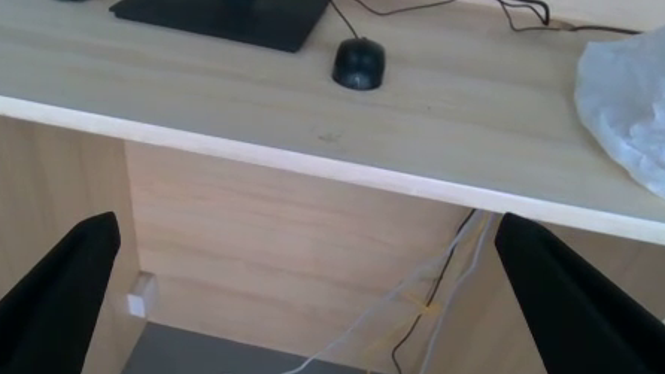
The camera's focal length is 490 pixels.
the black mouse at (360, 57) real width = 4.7 cm
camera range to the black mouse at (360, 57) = 46.4 cm
